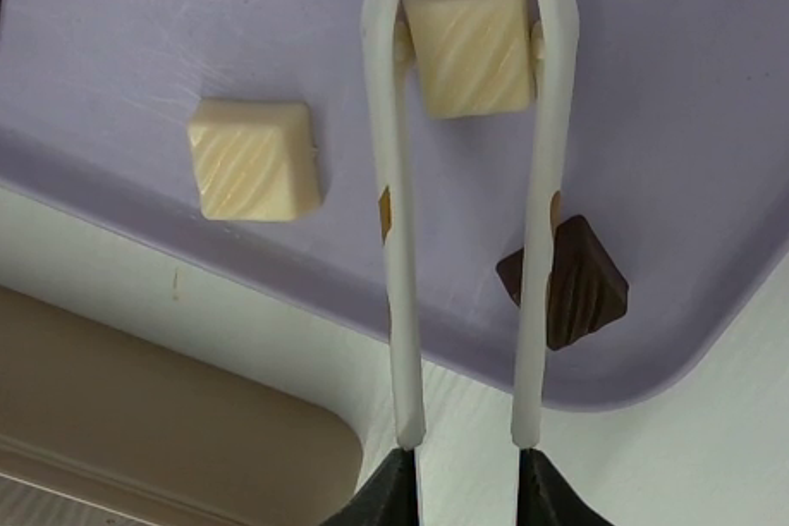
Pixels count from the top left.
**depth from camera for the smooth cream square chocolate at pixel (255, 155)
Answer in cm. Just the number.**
15.5

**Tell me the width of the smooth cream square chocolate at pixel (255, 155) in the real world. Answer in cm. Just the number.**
2.8

